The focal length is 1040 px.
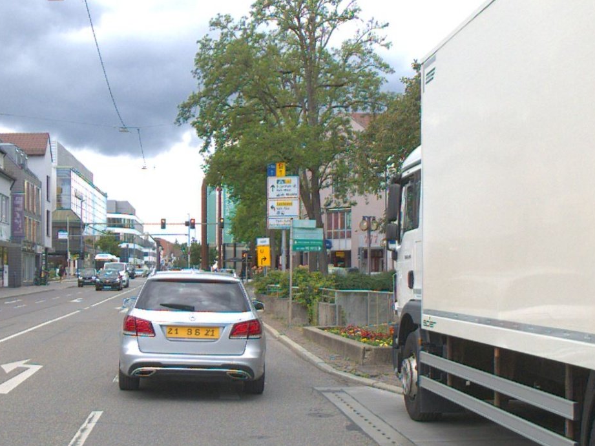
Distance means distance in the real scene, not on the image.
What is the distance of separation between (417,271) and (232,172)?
134ft

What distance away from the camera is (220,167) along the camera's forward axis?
173ft

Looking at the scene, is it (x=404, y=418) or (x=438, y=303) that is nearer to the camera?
(x=438, y=303)

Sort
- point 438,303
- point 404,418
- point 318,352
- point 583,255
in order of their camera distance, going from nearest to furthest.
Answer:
1. point 583,255
2. point 438,303
3. point 404,418
4. point 318,352

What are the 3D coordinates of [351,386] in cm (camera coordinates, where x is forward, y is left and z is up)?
(1430, -73, -213)

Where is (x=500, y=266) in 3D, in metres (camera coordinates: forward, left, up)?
(7.73, -1.47, -0.30)

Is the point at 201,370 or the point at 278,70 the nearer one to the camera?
the point at 201,370

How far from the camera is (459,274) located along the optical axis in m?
8.81

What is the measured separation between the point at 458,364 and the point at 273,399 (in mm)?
3902

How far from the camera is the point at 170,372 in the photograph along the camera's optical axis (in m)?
11.7

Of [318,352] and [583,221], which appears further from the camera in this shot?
[318,352]

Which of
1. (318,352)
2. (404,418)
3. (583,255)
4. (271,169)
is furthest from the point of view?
(271,169)

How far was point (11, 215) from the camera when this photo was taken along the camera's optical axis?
77.6 metres

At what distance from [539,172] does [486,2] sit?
6.04ft

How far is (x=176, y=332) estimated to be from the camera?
11845mm

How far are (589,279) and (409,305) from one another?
539 centimetres

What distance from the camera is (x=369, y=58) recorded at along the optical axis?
63544 mm

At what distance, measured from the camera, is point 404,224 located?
12.1 metres

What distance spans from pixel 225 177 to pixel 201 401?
46.5 meters

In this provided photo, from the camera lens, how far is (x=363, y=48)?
206 ft

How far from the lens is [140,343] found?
1181cm

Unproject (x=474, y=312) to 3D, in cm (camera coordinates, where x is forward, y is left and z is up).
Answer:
(843, -140, -69)

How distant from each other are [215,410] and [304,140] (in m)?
45.1
